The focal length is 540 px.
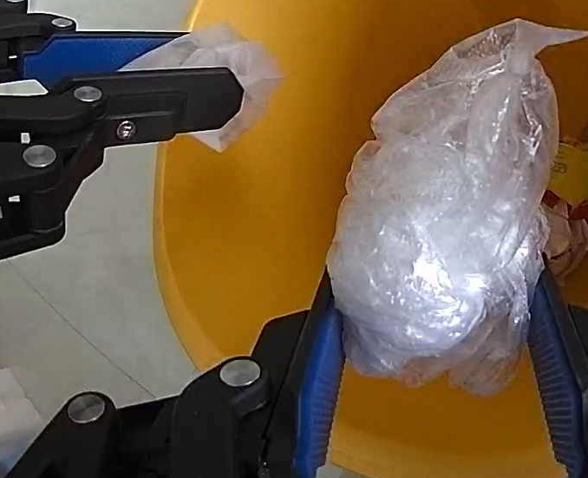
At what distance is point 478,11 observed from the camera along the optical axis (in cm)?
26.8

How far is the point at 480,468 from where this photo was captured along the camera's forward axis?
15.5cm

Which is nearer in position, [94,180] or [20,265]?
[94,180]

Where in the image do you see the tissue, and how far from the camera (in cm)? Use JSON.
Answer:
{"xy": [258, 75], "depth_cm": 15.1}

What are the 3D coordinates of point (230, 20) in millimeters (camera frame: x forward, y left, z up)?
(228, 33, 96)

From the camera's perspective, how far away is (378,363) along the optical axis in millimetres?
98

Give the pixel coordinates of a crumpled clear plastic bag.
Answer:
(443, 207)

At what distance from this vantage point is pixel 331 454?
186 mm

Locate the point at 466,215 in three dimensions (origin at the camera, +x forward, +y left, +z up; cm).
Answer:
(8.9, -3.0, 0.4)

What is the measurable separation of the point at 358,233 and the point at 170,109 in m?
0.064

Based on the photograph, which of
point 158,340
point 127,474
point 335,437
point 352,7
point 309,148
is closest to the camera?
point 127,474

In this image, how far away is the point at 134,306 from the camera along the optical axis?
2.790 feet

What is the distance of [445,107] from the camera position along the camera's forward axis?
0.101 meters

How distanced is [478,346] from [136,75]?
102 mm

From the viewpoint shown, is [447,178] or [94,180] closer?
[447,178]

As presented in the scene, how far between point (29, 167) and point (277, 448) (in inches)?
2.53

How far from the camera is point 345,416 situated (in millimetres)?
196

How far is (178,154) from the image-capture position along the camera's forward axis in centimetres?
23.2

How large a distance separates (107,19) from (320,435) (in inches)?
38.20
